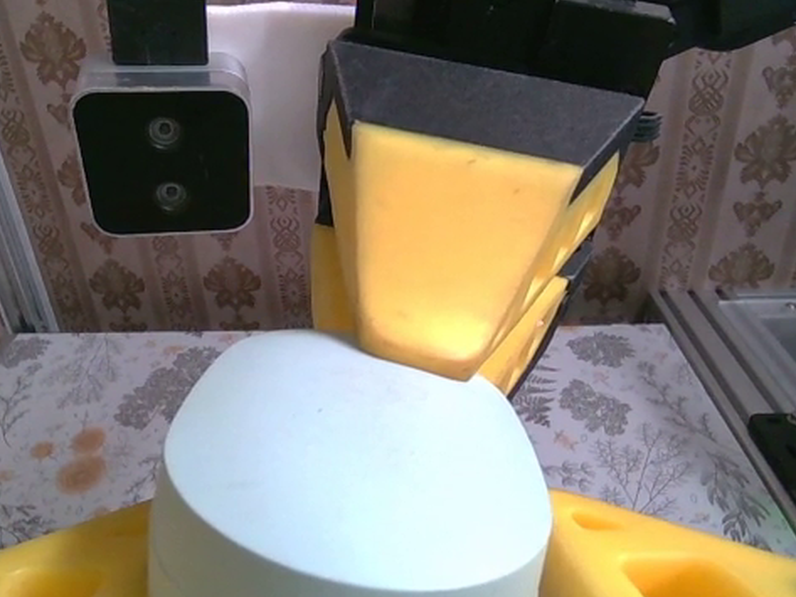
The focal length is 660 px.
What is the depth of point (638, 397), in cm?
57.1
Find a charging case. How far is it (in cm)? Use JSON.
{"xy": [350, 510], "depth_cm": 6.1}
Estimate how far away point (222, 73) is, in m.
0.159
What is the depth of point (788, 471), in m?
0.474
